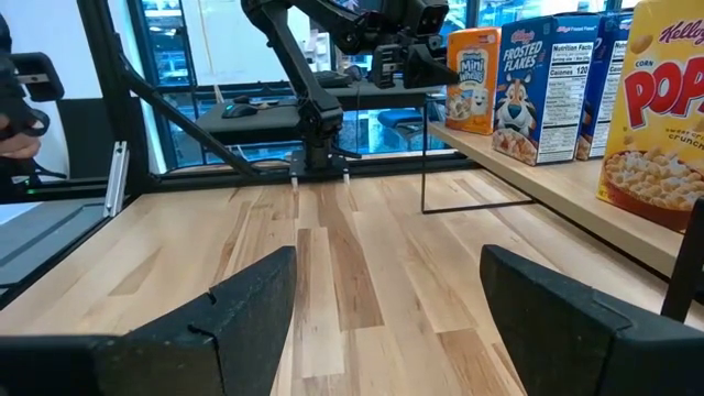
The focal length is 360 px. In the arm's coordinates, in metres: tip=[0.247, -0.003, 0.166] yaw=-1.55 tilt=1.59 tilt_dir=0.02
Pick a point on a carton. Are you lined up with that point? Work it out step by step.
Carton: at (614, 25)
Where the gripper would land if it went straight down: below the image
Gap right in the image: about 0.199 m
Gap up in the image: about 0.219 m
Image right, in the arm's axes = (cos(yaw), sin(yaw)) = (cos(-1.55), sin(-1.55)) = (0.021, -1.000)
Image up, in the arm's axes = (-sin(yaw), cos(yaw)) = (1.000, 0.021)
Move = gap right * image right + gap up * image up = 0.199 * (0.021, -1.000) + 0.219 * (1.000, 0.021) = (0.223, -0.194) m
Target = tip + move = (0.247, -0.003) + (0.223, -0.194) = (0.470, -0.197) m
Distance to move = sqrt(0.223^2 + (-0.194)^2) = 0.296 m
Lined up (within 0.02 m)? 0.296 >= 0.02, so no
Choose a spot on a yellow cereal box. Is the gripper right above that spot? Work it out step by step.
Yellow cereal box: at (651, 183)
Where the gripper would land if it went straight down: below the image
Gap right in the image: about 0.159 m
Gap up in the image: about 0.098 m
Image right, in the arm's axes = (cos(yaw), sin(yaw)) = (cos(-1.55), sin(-1.55)) = (0.021, -1.000)
Image up, in the arm's axes = (-sin(yaw), cos(yaw)) = (1.000, 0.021)
Move = gap right * image right + gap up * image up = 0.159 * (0.021, -1.000) + 0.098 * (1.000, 0.021) = (0.101, -0.157) m
Target = tip + move = (0.247, -0.003) + (0.101, -0.157) = (0.348, -0.160) m
Distance to move = sqrt(0.101^2 + (-0.157)^2) = 0.187 m
Lined up (within 0.02 m)? 0.187 >= 0.02, so no
